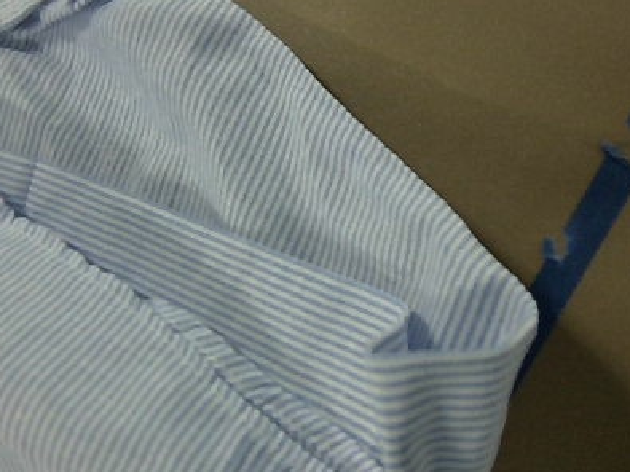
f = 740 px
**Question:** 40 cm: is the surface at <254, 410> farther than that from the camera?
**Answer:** No

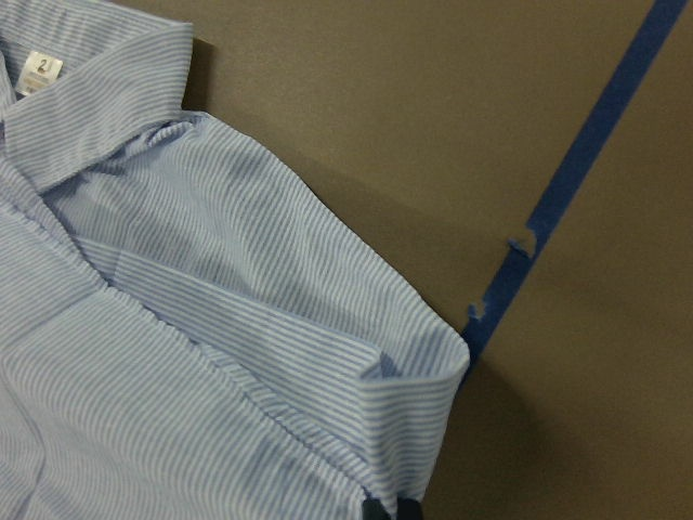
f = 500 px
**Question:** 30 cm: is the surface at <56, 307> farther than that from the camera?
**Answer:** No

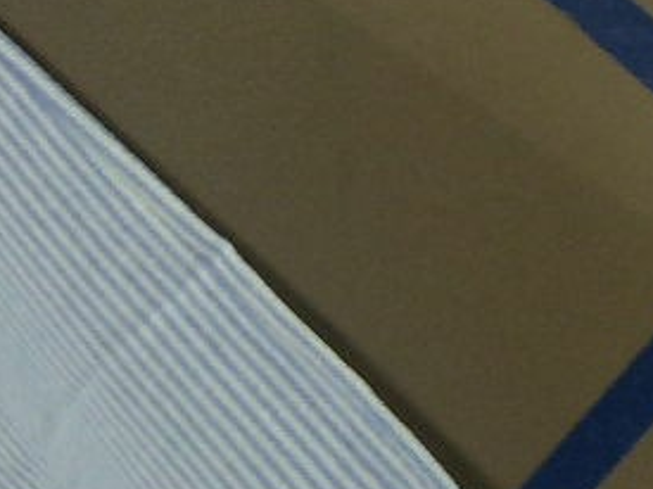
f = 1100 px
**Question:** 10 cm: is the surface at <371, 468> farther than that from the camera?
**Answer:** Yes

